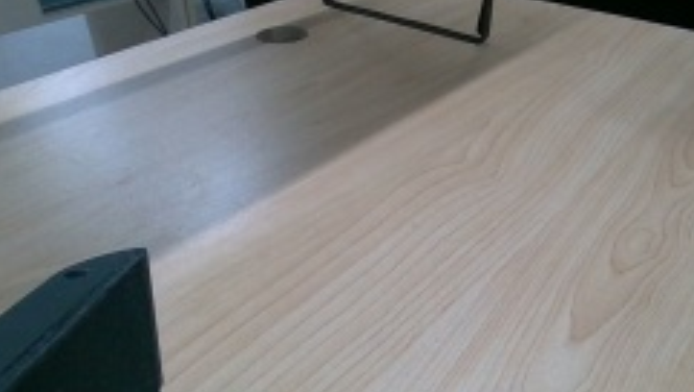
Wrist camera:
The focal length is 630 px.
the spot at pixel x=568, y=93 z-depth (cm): 60.2
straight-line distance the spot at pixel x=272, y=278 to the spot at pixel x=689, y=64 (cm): 53.4
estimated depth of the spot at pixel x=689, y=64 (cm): 66.0
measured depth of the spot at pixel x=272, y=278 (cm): 37.8
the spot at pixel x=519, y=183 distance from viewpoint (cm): 46.4
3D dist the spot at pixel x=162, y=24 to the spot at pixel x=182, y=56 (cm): 133.4
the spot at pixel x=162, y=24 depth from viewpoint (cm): 193.4
